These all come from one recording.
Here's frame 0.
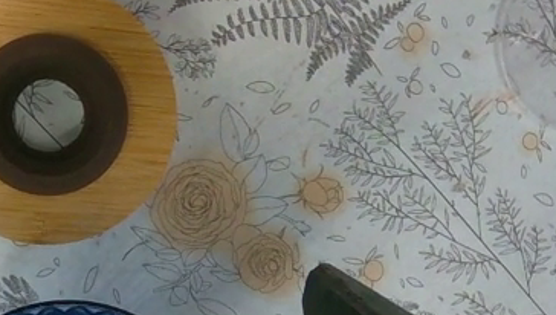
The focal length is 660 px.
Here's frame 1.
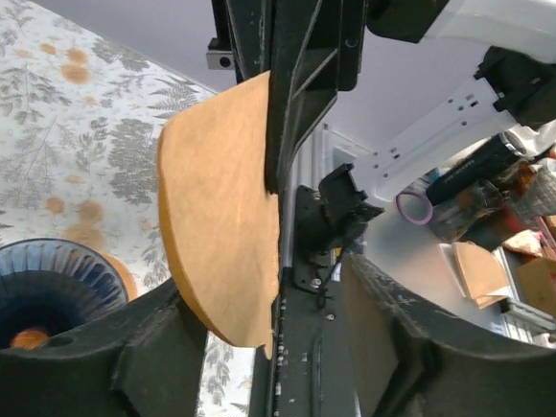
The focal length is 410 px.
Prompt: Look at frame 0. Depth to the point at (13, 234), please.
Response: 240 mm.

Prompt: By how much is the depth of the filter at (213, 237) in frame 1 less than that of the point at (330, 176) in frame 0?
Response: 205 mm.

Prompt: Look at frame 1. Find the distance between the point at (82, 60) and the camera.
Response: 635 mm.

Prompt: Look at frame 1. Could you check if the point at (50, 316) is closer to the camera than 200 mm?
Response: Nope.

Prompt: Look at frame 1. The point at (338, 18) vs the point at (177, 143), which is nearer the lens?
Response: The point at (177, 143).

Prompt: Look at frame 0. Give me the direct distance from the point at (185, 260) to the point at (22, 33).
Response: 119 mm.

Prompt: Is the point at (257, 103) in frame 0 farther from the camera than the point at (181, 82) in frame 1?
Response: Nope.

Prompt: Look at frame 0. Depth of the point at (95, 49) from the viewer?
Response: 247 mm.

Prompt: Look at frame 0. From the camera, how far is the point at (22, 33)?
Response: 238 mm.

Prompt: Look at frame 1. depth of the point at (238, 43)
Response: 156 mm.

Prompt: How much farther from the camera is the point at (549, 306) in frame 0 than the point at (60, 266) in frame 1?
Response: 71 mm.

